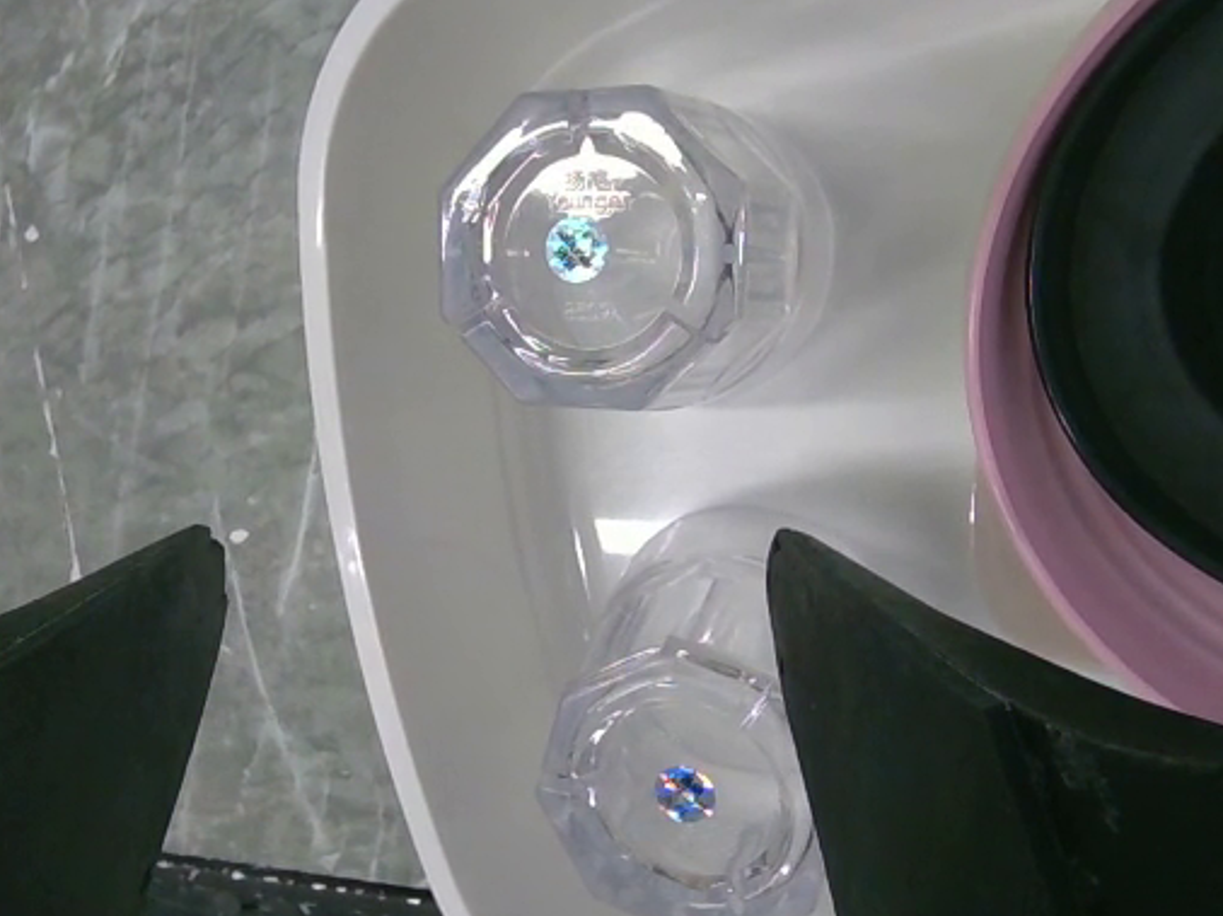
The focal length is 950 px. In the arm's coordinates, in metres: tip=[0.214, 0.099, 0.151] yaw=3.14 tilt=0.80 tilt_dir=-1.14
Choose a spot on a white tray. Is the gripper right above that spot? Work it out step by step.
White tray: at (883, 6)
Going straight down, the gripper lands at: (706, 421)
Offset right in the picture ≈ 0.043 m
Offset up in the picture ≈ 0.108 m
Picture right, in the arm's axes = (cos(yaw), sin(yaw)) = (cos(3.14), sin(3.14)) = (-1.000, 0.002)
Picture up, in the arm's axes = (-sin(yaw), cos(yaw)) = (-0.002, -1.000)
Move = offset right · picture right + offset up · picture up = 0.043 · (-1.000, 0.002) + 0.108 · (-0.002, -1.000) = (-0.043, -0.108) m
Goal = tip + move = (0.214, 0.099) + (-0.043, -0.108) = (0.171, -0.009) m
Distance to move = √((-0.043)² + (-0.108)²) = 0.116 m
Lined up (within 0.02 m)? 0.116 ≥ 0.02, so no
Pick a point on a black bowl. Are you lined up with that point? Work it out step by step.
Black bowl: at (1156, 218)
Going straight down, the gripper lands at: (706, 421)
Offset right in the picture ≈ 0.102 m
Offset up in the picture ≈ 0.054 m
Picture right, in the arm's axes = (cos(yaw), sin(yaw)) = (cos(3.14), sin(3.14)) = (-1.000, 0.002)
Picture up, in the arm's axes = (-sin(yaw), cos(yaw)) = (-0.002, -1.000)
Move = offset right · picture right + offset up · picture up = 0.102 · (-1.000, 0.002) + 0.054 · (-0.002, -1.000) = (-0.102, -0.054) m
Goal = tip + move = (0.214, 0.099) + (-0.102, -0.054) = (0.112, 0.045) m
Distance to move = √((-0.102)² + (-0.054)²) = 0.115 m
Lined up (within 0.02 m)? 0.115 ≥ 0.02, so no
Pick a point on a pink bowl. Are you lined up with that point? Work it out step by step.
Pink bowl: at (1200, 646)
Going straight down, the gripper lands at: (706, 421)
Offset right in the picture ≈ 0.119 m
Offset up in the picture ≈ -0.039 m
Picture right, in the arm's axes = (cos(yaw), sin(yaw)) = (cos(3.14), sin(3.14)) = (-1.000, 0.002)
Picture up, in the arm's axes = (-sin(yaw), cos(yaw)) = (-0.002, -1.000)
Move = offset right · picture right + offset up · picture up = 0.119 · (-1.000, 0.002) + (-0.039) · (-0.002, -1.000) = (-0.119, 0.039) m
Goal = tip + move = (0.214, 0.099) + (-0.119, 0.039) = (0.095, 0.138) m
Distance to move = √((-0.119)² + 0.039²) = 0.125 m
Lined up (within 0.02 m)? 0.125 ≥ 0.02, so no
